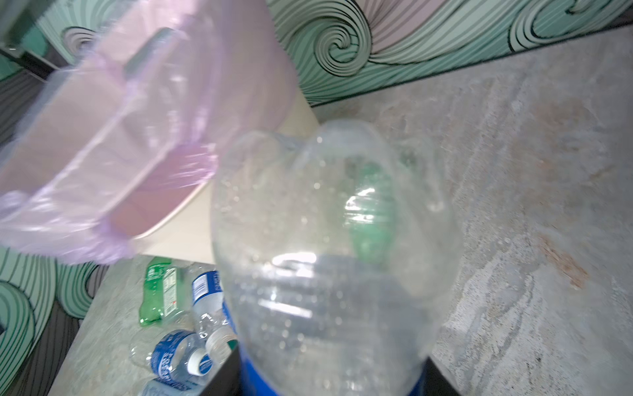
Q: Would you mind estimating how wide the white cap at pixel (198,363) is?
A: 3 cm.
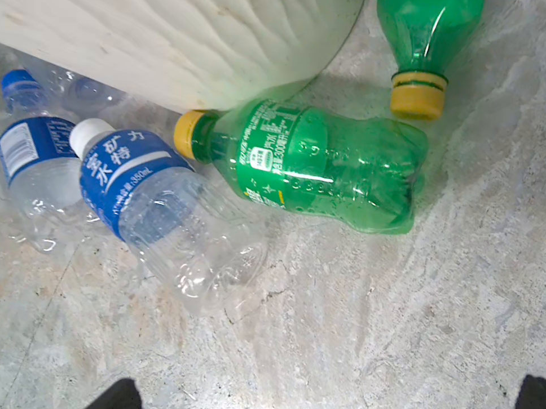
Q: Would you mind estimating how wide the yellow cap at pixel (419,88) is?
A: 3 cm.
